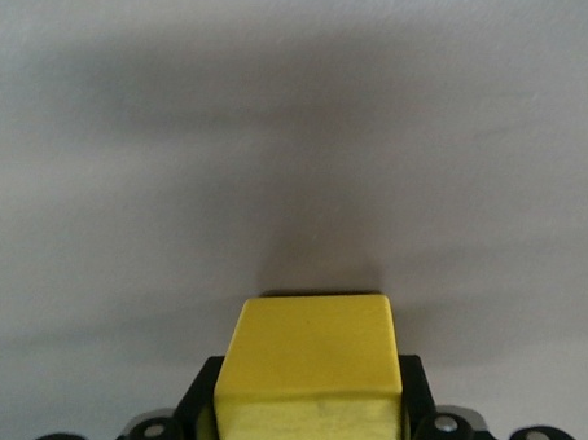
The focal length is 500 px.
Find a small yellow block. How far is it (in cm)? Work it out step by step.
Position in the image: (308, 396)
Endpoints: (214, 405), (400, 398)
Size in the image = sqrt((400 - 214)^2 + (405 - 398)^2) = 186 px
Actual size: about 4.5 cm
Depth = focal length * actual size / size in the image = 500 * 4.5 / 186 = 12.1 cm
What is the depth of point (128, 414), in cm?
18.7
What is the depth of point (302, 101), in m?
0.146
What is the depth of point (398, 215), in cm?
15.8
